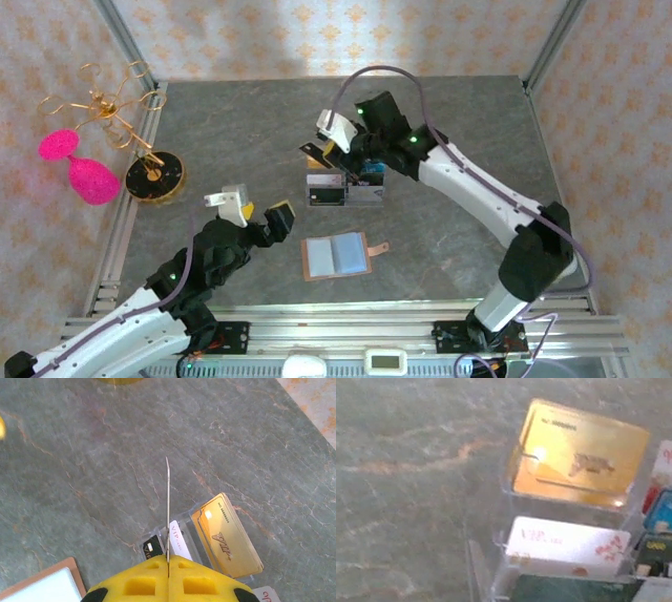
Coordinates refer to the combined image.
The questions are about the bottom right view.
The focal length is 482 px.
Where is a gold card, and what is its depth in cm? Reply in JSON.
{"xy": [579, 454], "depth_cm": 31.0}
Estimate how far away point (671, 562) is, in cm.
35.2
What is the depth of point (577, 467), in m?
0.31
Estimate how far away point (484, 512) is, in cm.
37.2
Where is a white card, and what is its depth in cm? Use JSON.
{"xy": [555, 544], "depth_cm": 30.3}
